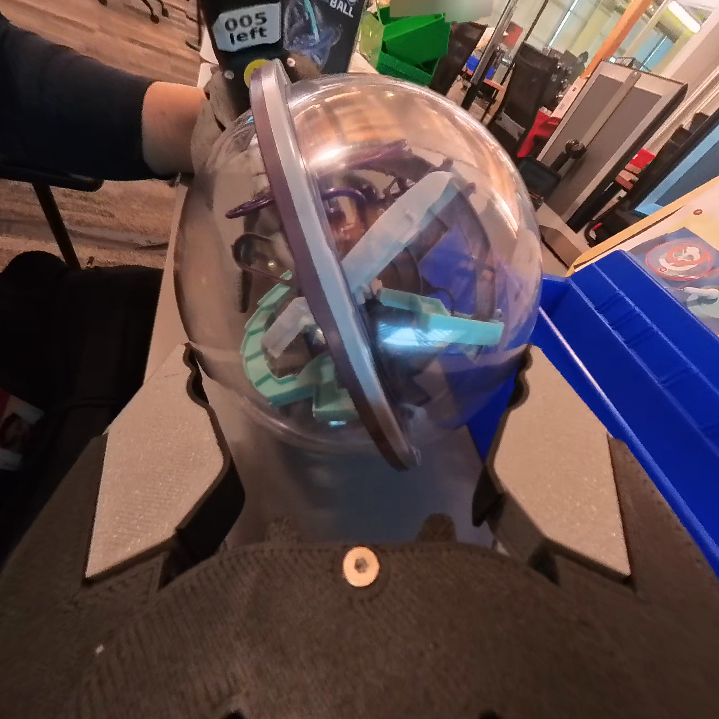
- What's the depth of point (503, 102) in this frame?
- about 248.0 cm
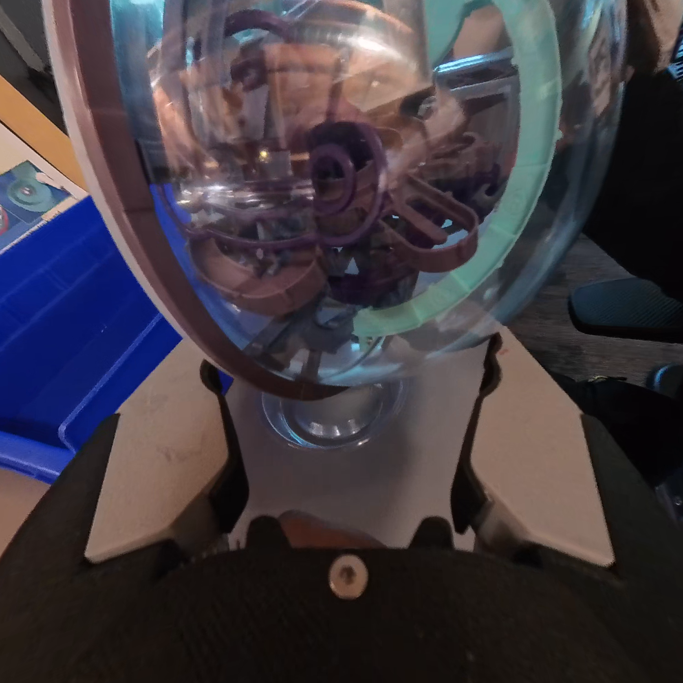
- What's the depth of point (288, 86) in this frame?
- about 6.7 cm
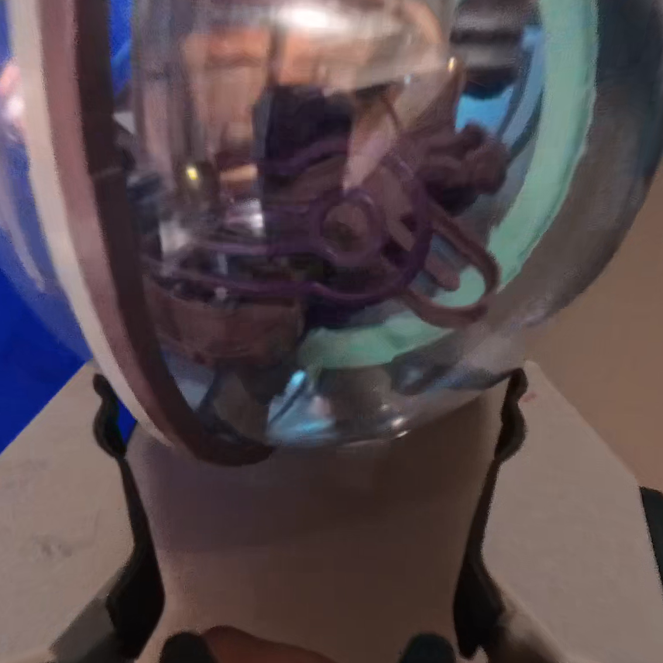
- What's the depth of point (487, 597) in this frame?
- about 6.4 cm
